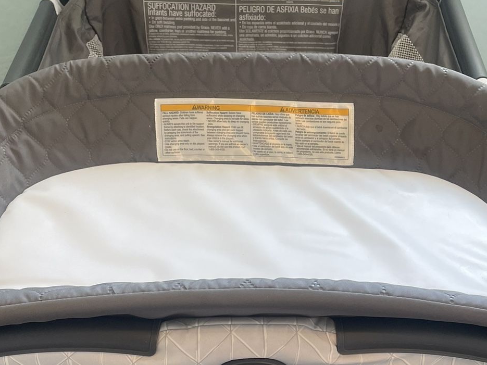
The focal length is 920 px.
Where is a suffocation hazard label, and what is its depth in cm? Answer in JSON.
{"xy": [240, 21], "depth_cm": 134.6}
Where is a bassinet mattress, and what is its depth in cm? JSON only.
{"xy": [251, 227], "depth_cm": 113.3}
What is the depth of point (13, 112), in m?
1.15
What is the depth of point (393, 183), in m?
1.20
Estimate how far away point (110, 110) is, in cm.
119.8
